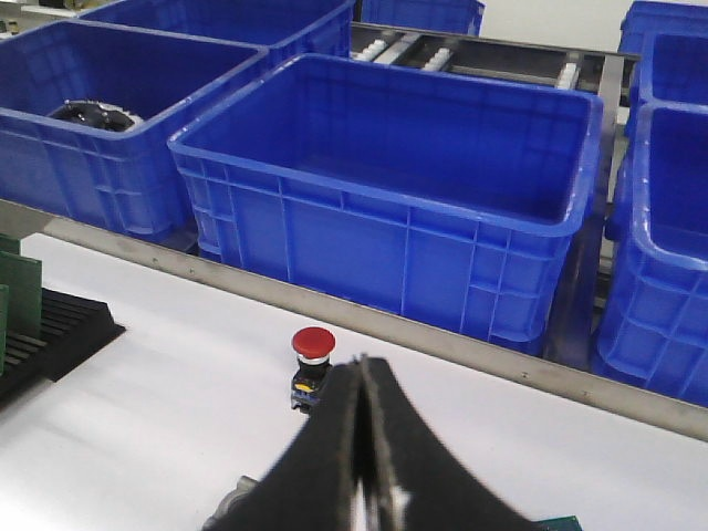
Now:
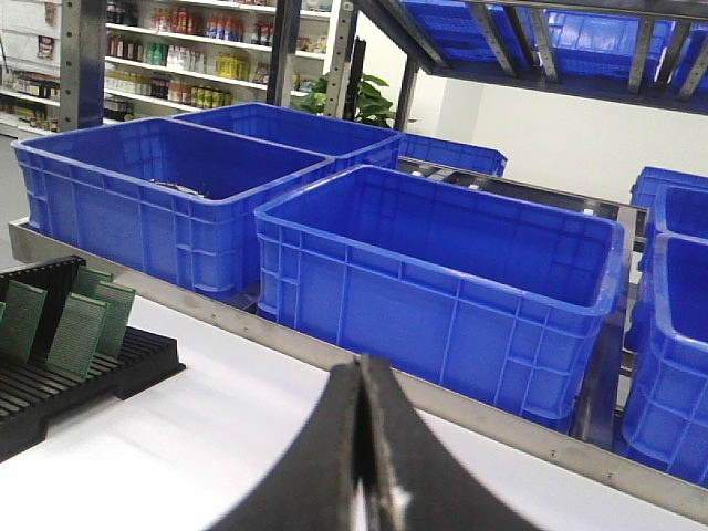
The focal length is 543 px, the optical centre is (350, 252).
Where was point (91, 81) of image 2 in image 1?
out of view
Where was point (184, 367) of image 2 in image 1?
[122, 330]
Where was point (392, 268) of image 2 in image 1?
[333, 198]
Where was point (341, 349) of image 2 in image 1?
[294, 286]
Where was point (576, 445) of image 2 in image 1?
[551, 367]
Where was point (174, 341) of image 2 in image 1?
[104, 305]
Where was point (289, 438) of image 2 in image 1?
[240, 400]
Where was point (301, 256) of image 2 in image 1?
[231, 190]
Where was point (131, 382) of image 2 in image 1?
[60, 361]
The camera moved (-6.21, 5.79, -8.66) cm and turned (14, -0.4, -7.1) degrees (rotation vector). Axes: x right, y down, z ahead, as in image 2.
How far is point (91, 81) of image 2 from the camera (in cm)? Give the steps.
Same point in image 1: out of view, so can't triangulate
Depth by eye ~ 100.6 cm
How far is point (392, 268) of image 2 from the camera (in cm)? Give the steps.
Same point in image 1: (333, 198)
Lens distortion: small
Without the rotation = (333, 198) rotated by (-14, 0.4, 7.1) degrees = (335, 330)
Disparity in y = 330 - 268 = 62 px
Pixels from centre = 330 - 252 = 78 px
Depth = (focal length * move down - pixels from centre * move ahead) / disparity = (543 * 5.79 - 78 * (-8.66)) / 62 = (3143.97 - (-675.48)) / 62 = 3819.45 / 62 = 61.6 cm
